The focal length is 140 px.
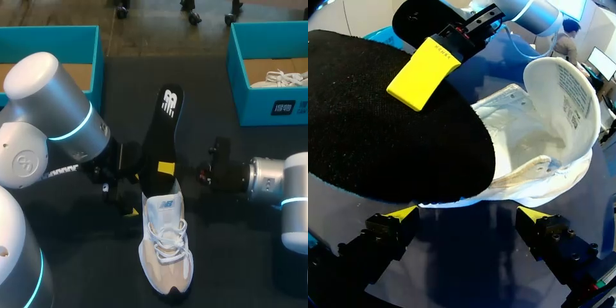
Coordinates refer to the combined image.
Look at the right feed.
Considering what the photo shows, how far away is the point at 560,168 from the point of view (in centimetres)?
9.1

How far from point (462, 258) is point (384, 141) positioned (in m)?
0.174

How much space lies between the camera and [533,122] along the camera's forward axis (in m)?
0.137

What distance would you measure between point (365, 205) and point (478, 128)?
211mm

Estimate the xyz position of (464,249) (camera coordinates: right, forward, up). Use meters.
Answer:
(0.001, 0.146, -0.126)

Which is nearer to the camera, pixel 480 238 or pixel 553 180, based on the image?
pixel 553 180

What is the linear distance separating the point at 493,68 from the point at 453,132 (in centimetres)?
35.2

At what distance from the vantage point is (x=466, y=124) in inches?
3.13

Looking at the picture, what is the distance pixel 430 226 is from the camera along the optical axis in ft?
0.527

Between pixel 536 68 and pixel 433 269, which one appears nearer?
pixel 536 68

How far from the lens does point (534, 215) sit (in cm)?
7.9

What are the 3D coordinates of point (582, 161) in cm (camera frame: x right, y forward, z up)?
(17.1, 13.5, -0.9)

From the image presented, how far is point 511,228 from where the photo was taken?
0.157 metres

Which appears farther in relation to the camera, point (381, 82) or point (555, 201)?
point (555, 201)

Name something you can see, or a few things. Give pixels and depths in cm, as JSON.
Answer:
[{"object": "shoe", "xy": [534, 141], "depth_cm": 15.5}, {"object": "insole", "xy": [380, 121], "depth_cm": 4.8}]

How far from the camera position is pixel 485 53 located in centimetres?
37.5

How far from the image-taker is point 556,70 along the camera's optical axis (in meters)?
0.059

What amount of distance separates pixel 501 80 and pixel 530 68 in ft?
0.850
